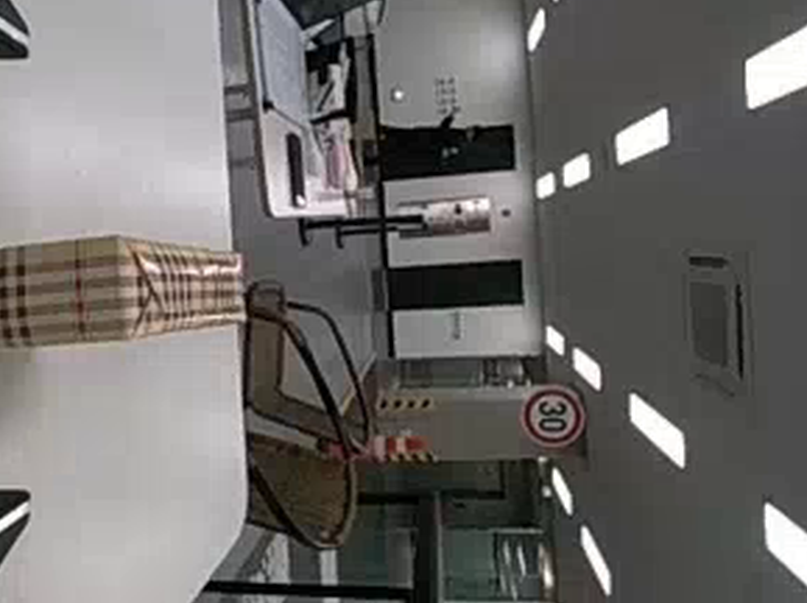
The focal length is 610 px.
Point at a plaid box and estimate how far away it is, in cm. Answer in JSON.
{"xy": [115, 288], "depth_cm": 17.1}
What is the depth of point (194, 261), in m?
0.22
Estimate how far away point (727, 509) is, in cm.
380.9
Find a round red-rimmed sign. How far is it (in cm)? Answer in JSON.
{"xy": [554, 408], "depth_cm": 459.1}
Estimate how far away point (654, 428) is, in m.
5.00
